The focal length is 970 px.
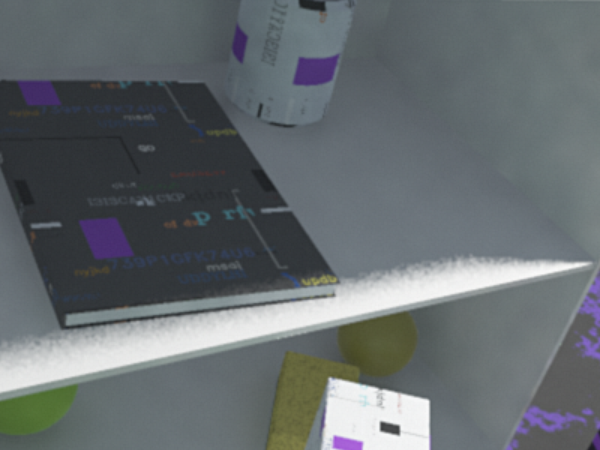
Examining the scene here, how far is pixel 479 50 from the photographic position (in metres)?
0.737

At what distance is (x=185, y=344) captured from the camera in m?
0.502

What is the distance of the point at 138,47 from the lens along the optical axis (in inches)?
28.67

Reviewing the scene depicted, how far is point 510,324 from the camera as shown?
2.435 ft

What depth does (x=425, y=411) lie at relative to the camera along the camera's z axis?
556 millimetres

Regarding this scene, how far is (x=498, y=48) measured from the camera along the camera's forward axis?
0.719 m

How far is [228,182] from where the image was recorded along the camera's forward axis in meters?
0.615

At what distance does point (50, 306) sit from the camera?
1.652ft
